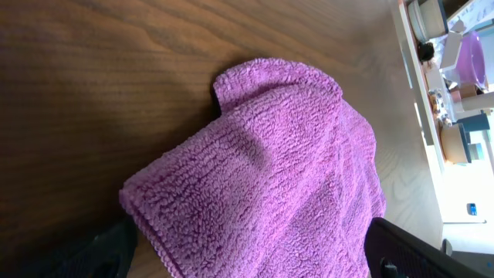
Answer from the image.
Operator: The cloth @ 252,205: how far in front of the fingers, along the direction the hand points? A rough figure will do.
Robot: The cloth @ 252,205 is 0.03 metres ahead.
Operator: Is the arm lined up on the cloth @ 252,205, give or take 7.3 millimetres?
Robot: No
